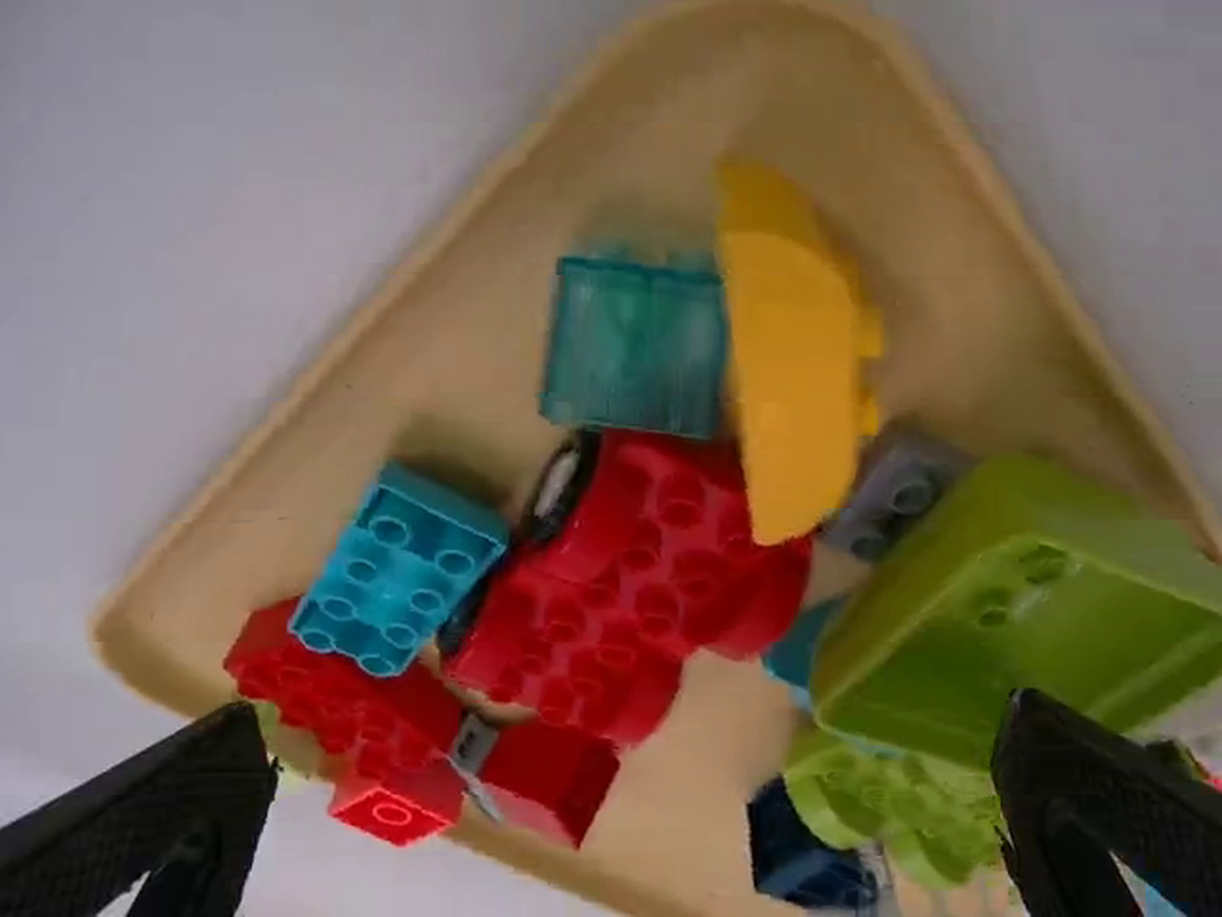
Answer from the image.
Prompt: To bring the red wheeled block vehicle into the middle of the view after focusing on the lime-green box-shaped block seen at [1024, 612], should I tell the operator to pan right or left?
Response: left

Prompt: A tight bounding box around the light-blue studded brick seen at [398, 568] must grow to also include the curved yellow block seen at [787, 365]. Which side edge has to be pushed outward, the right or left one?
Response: right

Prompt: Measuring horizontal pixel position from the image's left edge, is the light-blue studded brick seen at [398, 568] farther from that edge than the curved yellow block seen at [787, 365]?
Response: no

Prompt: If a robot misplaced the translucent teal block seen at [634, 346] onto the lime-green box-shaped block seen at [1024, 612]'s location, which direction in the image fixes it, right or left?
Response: left

